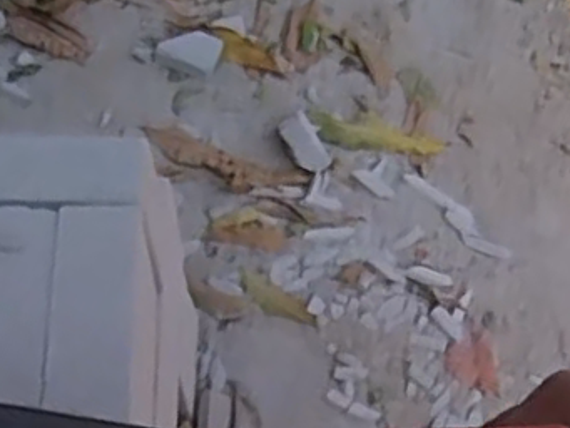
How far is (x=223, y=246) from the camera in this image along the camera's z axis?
4.889 ft

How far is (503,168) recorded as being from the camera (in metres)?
1.665

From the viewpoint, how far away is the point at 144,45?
1.736m

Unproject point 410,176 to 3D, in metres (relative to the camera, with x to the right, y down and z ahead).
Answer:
(0.212, -0.064, 1.621)

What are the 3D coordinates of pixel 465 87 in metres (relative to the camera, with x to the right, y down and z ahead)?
(0.335, -0.234, 1.769)

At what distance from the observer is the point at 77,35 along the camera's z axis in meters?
1.769

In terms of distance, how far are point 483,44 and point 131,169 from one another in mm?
1106

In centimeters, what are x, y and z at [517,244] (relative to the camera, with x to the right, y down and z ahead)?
(38.3, 5.1, 157.8)

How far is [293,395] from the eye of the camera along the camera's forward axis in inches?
54.79

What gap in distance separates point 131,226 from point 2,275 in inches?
4.87

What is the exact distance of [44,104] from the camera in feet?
5.383

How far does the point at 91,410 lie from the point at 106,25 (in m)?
1.067

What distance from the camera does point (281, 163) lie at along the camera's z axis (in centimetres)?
160.7

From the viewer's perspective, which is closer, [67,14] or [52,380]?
[52,380]

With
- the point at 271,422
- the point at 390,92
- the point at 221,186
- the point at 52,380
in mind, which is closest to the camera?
the point at 52,380

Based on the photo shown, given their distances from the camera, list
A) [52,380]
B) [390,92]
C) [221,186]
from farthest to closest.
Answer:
1. [390,92]
2. [221,186]
3. [52,380]

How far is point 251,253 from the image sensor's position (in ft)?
4.904

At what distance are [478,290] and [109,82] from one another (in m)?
0.731

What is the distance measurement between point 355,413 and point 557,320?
0.369m

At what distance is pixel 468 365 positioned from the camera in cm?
143.3

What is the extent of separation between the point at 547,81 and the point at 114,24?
82.2 cm

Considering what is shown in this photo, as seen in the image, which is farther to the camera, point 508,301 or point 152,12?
point 152,12

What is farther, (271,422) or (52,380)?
(271,422)
